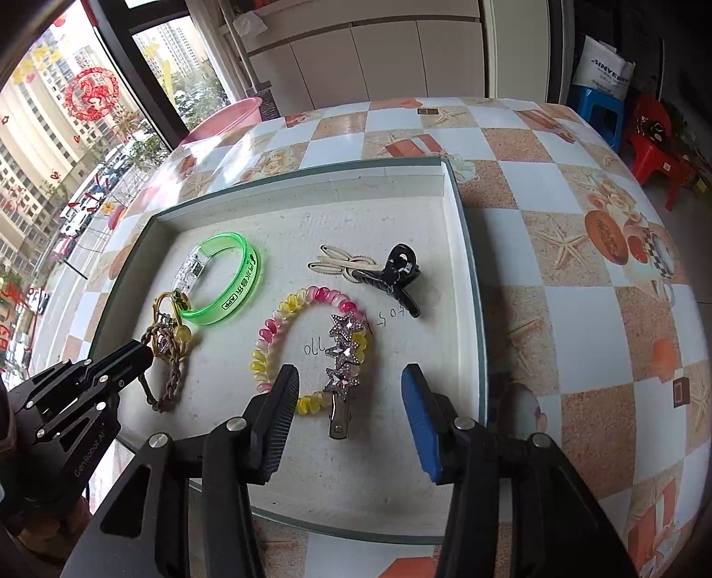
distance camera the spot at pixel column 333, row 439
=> 12.5 centimetres
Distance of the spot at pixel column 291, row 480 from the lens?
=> 11.9 centimetres
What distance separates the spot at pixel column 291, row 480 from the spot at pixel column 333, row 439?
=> 3.3 centimetres
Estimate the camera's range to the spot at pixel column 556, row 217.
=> 15.5 centimetres
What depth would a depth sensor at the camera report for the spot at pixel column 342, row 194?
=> 19.7 centimetres
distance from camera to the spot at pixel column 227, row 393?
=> 14.9 centimetres
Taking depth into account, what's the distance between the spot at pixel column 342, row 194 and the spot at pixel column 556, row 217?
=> 16.7 centimetres
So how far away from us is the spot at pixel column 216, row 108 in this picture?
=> 105.3 centimetres
